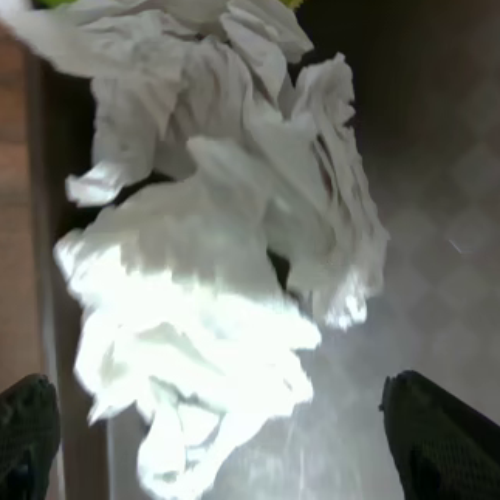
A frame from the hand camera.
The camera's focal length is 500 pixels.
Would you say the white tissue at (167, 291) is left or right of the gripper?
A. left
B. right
A

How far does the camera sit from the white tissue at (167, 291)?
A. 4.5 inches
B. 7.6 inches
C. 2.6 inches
A

